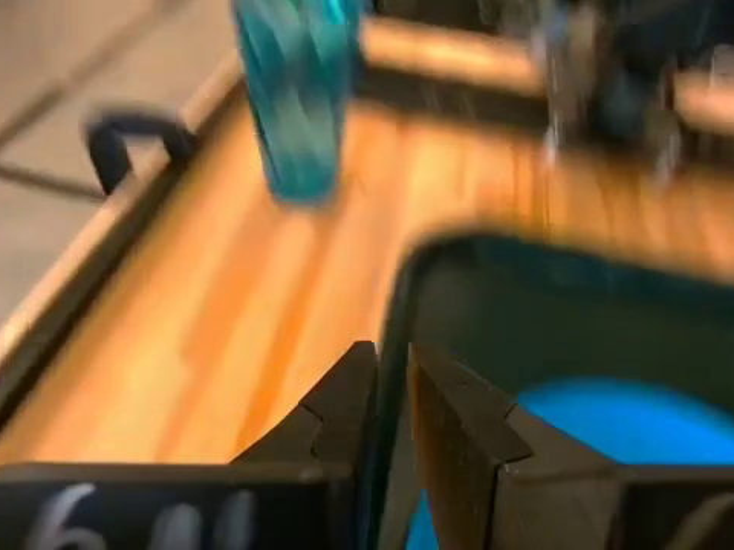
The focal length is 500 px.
Prompt: depth of pixel [607, 277]
(Unit: m) Round it.
Response: ~0.38 metres.

Prompt: How far into the scene is pixel [141, 318], counting from the camera? (Unit: m) Round it.
Response: ~0.33 metres.

Prompt: What depth would a depth sensor at the camera report for pixel [392, 103]? (Unit: m) Round it.
Response: ~0.52 metres.

Prompt: Which is closer: pixel [566, 405], pixel [497, 521]?
Response: Pixel [497, 521].

Prompt: In this picture, how far from the camera is pixel [343, 420]? (Unit: m) Round it.
Response: ~0.07 metres.

Prompt: Pixel [320, 396] to pixel [497, 521], how far? (Unit: m) Round it.
Response: ~0.03 metres.

